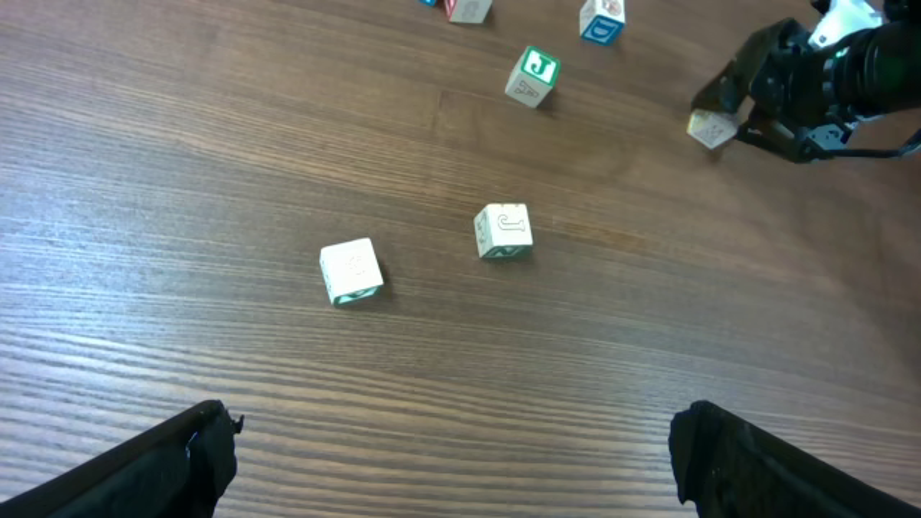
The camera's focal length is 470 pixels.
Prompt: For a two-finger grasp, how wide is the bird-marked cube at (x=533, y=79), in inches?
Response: approximately 1.3 in

